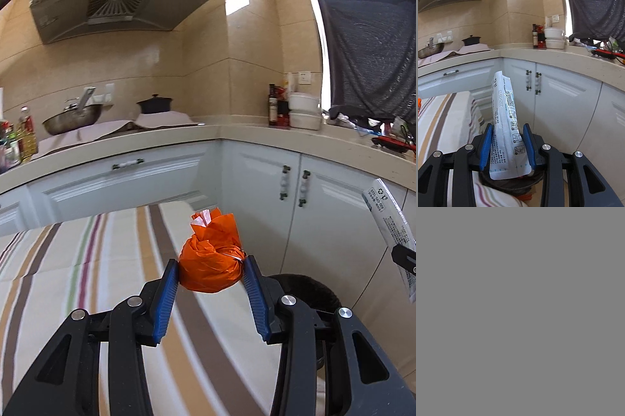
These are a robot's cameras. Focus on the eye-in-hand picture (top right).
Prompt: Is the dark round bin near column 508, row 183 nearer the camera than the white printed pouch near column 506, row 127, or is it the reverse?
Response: the white printed pouch

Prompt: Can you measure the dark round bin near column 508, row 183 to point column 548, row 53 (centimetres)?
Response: 53.6 centimetres

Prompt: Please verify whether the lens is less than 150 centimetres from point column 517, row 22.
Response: yes

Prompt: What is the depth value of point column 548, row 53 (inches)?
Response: 15.5 inches

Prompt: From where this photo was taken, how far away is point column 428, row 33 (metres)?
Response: 0.688 metres

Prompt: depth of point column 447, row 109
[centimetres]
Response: 35.5 centimetres

